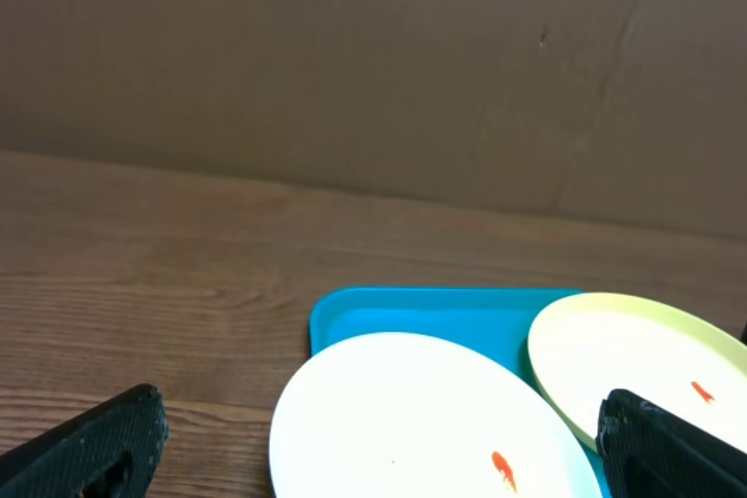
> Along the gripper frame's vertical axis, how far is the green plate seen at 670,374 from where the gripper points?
Down 0.169 m.
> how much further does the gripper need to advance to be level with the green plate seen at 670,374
0.201 m.
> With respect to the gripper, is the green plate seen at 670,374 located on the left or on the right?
Right.
